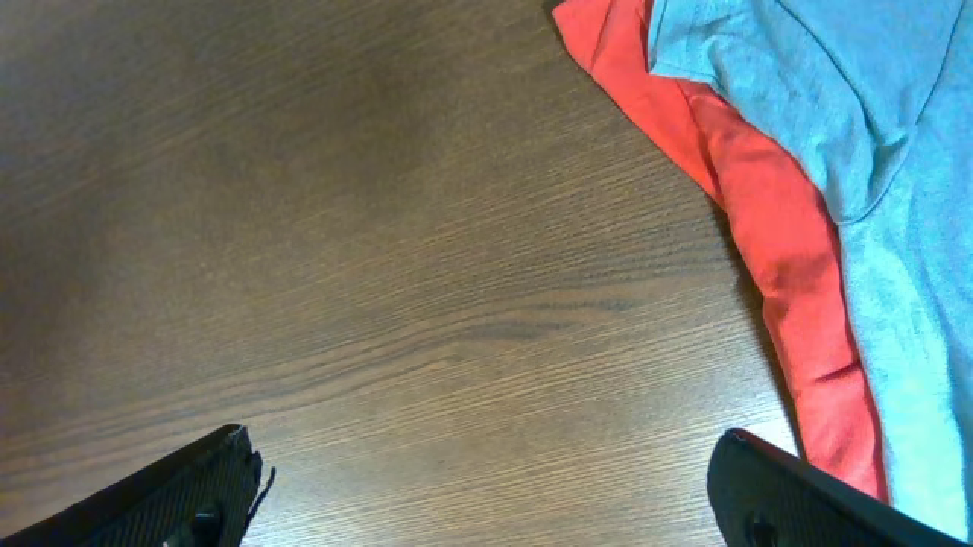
the red garment at [738, 164] sideways correction (mm; positive means right): 116
the grey-blue garment at [843, 73] left-right relation to gripper: right
forward gap from the fingertips along the gripper's axis to the grey-blue garment at [843, 73] (mm): 153
TCP to the red garment at [738, 164] along tool axis (mm): 154
